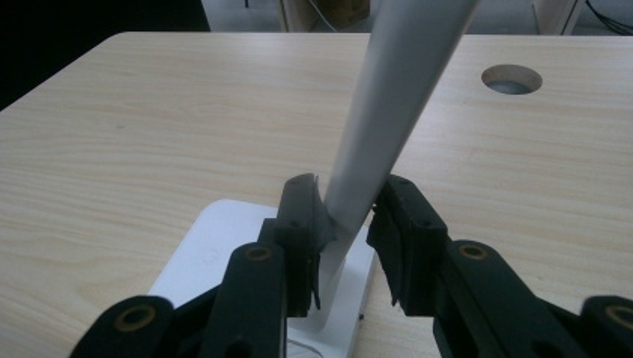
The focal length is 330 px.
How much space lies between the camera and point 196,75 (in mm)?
377

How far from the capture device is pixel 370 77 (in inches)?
2.40

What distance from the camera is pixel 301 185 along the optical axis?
9.8 centimetres

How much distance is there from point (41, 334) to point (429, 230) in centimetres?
23.9

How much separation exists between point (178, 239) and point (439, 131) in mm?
215

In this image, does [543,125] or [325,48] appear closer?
[543,125]

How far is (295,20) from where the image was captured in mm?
1652

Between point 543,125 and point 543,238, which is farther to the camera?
point 543,125

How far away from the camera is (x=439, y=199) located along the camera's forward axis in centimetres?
22.0

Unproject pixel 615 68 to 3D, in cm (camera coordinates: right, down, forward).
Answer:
(26.5, -9.8, 28.9)

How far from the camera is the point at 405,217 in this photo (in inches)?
3.12

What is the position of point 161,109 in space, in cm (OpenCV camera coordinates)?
(-16.2, -7.3, 34.0)

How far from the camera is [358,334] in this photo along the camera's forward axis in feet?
0.56

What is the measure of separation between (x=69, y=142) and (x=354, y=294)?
322mm

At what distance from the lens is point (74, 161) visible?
301 millimetres

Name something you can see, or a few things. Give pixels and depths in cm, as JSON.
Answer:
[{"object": "stem", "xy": [388, 95], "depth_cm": 6.1}]

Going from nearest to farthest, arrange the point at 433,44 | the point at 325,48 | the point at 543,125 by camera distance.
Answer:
the point at 433,44 < the point at 543,125 < the point at 325,48

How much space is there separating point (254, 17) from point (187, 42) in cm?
183.1
